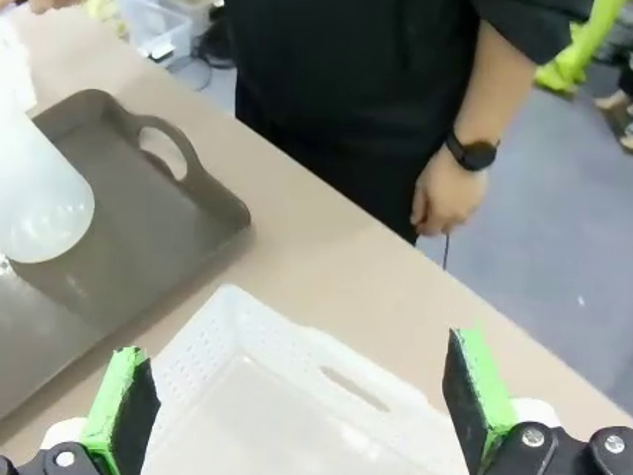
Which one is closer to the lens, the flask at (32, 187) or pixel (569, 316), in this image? The flask at (32, 187)
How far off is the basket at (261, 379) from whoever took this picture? 377 mm
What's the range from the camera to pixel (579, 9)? 379 mm
